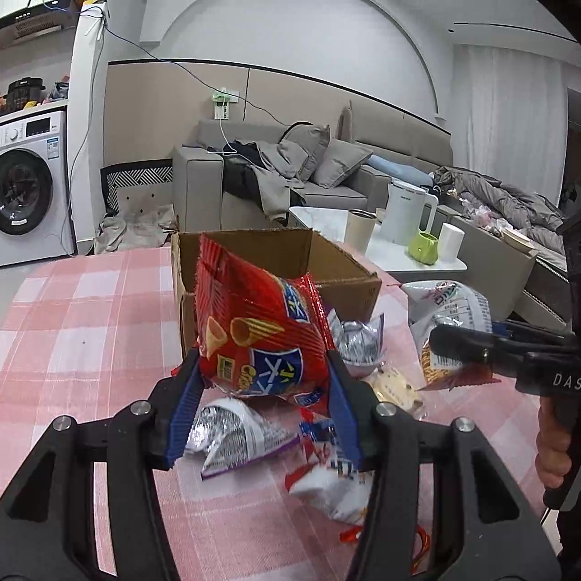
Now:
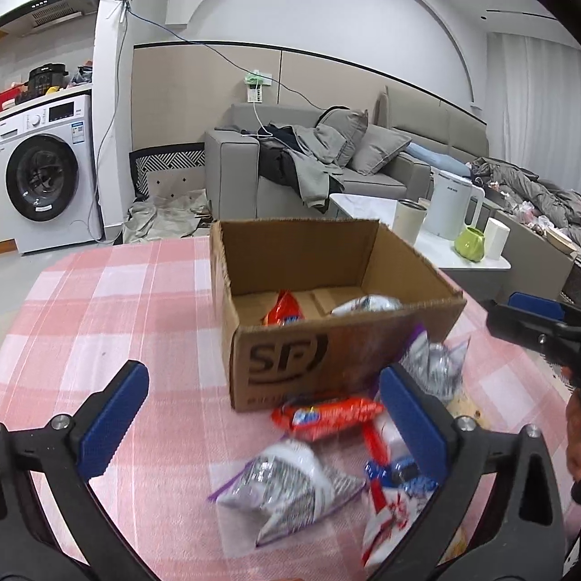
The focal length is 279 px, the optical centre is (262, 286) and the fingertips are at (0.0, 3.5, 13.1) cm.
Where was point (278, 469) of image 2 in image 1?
[219, 417]
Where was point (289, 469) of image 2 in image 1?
[225, 415]
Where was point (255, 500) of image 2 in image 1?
[201, 442]
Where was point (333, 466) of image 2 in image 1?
[268, 422]
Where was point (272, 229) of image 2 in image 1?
[221, 238]
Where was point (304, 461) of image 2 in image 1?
[236, 407]
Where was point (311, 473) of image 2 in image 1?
[241, 416]
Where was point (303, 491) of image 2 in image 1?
[233, 428]
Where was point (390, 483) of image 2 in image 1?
[318, 438]
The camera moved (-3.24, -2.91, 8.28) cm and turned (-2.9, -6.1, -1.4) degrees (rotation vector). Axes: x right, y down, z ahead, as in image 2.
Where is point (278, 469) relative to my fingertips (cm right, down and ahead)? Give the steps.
In image 1: (219, 417)
Lens distortion: too large to triangulate
Estimated depth ≈ 19.5 cm
Right of the camera ≈ 1.3 cm
Down from the camera ≈ 15.2 cm
From the fingertips = (right, down, depth) - fingertips = (1.3, 15.2, 19.5) - (0.0, 3.5, 13.1) = (1.3, 11.7, 6.4) cm
Is that point where the fingertips would close? no
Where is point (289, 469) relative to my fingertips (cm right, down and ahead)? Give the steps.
In image 1: (225, 415)
Lens distortion: too large to triangulate
Estimated depth ≈ 19.5 cm
Right of the camera ≈ 2.2 cm
Down from the camera ≈ 15.3 cm
From the fingertips = (right, down, depth) - fingertips = (2.2, 15.3, 19.5) - (0.0, 3.5, 13.1) = (2.2, 11.8, 6.4) cm
Is that point where the fingertips would close? no
